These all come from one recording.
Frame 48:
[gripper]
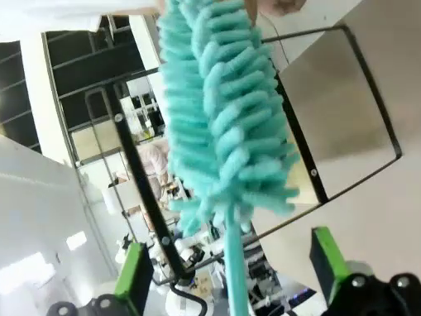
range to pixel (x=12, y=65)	14.5 ft
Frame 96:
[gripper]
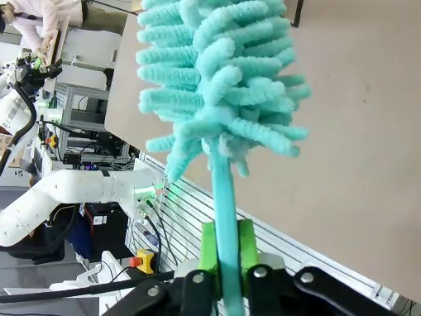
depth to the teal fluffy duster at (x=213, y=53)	0.3 ft
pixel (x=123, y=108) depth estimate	3.4 ft
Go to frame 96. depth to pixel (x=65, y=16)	5.8 ft
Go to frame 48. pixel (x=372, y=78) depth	1.3 ft
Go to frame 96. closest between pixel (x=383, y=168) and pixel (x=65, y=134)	pixel (x=383, y=168)
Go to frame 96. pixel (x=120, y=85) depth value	3.5 ft
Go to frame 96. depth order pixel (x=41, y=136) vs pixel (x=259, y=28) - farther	pixel (x=41, y=136)
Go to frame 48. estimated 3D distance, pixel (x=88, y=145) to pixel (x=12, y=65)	6.9 ft
